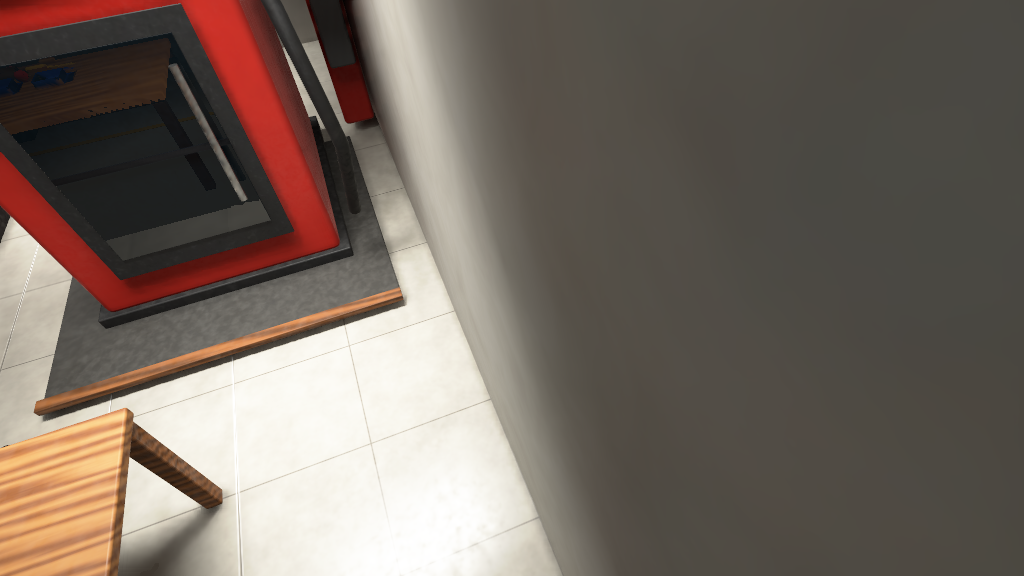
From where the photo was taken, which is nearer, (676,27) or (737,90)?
(737,90)

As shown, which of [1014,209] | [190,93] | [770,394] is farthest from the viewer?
[190,93]

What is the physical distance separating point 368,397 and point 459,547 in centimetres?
86.0

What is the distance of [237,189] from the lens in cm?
252.0

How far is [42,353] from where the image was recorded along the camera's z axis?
9.535ft

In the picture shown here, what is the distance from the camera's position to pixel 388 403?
2593 millimetres

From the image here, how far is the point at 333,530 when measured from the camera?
221.5cm

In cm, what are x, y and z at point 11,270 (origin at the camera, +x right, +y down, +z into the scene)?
(-319.1, -11.2, 335.3)

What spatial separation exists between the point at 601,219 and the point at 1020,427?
1.437 feet

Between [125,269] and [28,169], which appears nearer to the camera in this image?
[28,169]

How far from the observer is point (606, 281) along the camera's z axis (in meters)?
0.687

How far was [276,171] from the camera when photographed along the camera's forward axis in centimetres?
267.8

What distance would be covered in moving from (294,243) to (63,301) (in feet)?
4.864

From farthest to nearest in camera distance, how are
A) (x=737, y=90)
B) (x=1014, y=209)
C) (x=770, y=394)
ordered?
(x=770, y=394) > (x=737, y=90) > (x=1014, y=209)

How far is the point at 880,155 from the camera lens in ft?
0.899

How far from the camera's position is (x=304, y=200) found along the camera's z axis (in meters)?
2.854

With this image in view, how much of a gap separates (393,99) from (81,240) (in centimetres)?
166.7

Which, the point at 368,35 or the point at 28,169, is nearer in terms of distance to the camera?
the point at 28,169

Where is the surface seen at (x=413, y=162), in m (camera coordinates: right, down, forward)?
(-0.485, -0.618, 2.589)

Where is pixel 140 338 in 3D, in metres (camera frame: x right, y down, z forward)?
(-2.031, 0.276, 2.875)

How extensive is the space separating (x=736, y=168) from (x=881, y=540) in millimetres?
276

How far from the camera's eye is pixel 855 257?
0.308 meters

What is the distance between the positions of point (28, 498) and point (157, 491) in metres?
0.807
